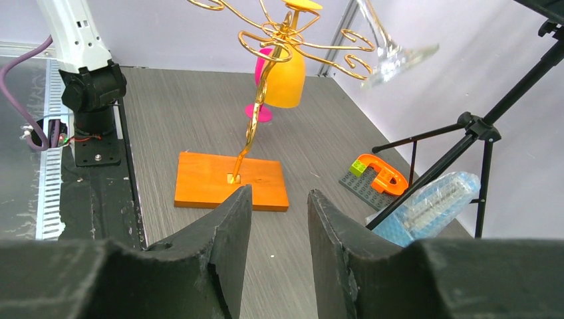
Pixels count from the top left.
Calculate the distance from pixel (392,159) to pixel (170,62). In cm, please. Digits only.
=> 71
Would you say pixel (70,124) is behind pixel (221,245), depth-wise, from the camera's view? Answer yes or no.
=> yes
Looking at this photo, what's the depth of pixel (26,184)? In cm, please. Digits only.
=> 45
